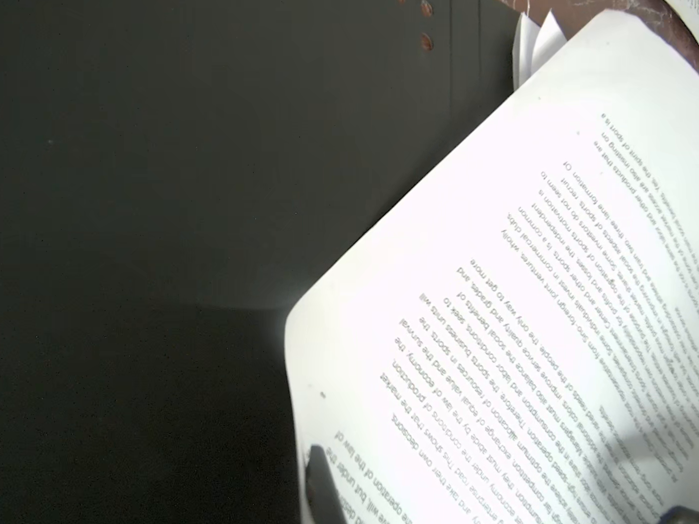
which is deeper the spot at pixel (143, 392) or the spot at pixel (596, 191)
spot at pixel (596, 191)
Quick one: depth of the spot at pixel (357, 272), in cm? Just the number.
12.3
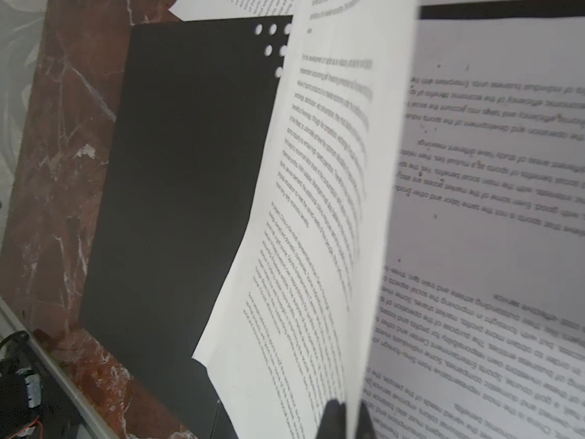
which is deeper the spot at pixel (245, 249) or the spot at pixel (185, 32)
spot at pixel (185, 32)
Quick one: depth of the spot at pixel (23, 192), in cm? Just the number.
55.8
